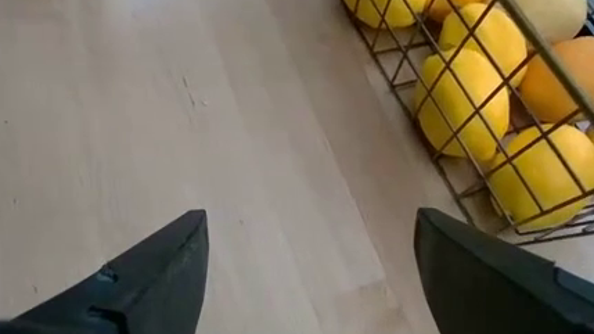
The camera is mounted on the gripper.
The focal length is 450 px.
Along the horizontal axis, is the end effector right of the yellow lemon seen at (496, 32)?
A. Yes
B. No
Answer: B. No
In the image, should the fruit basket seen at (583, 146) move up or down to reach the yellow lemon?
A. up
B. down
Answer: A. up
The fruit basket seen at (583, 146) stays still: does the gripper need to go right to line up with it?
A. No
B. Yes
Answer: B. Yes
